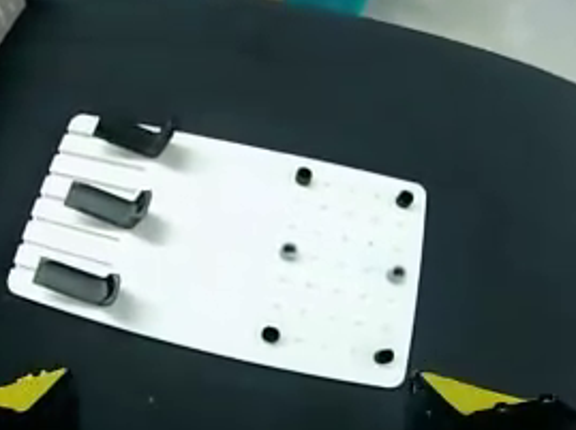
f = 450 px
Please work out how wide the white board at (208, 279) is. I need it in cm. approx. 15.7 cm
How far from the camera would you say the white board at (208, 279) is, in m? approx. 0.312 m
